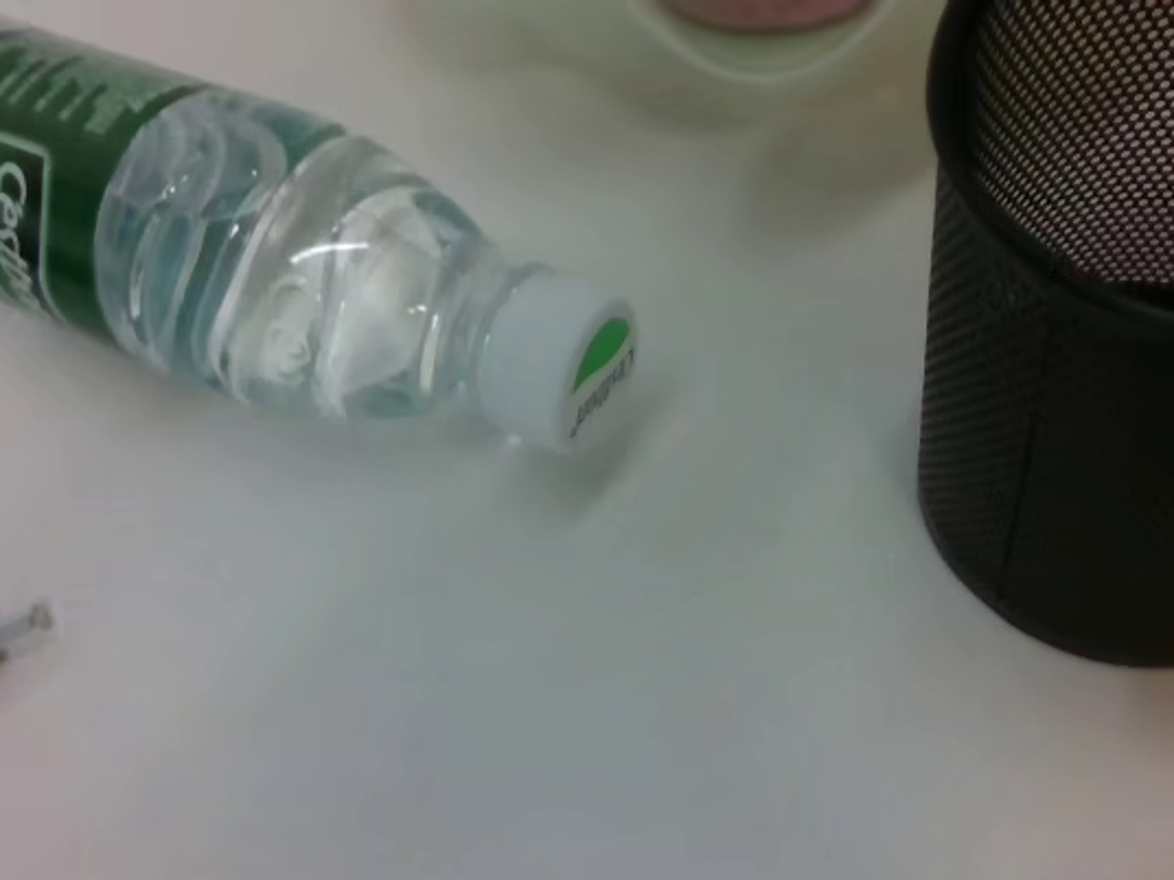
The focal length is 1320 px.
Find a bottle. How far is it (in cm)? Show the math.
Location: (248, 246)
Edge pixels: (208, 383), (309, 115)
Size in pixels = √((309 − 208)² + (383 − 115)²) = 286 px
Actual size ≈ 5.6 cm
Distance = focal length × actual size / size in pixels = 1320 × 5.6 / 286 = 25.8 cm
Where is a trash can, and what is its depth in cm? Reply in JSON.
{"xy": [1124, 449], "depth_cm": 18.0}
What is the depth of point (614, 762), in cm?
24.4
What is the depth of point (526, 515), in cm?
27.1
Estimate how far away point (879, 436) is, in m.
0.27
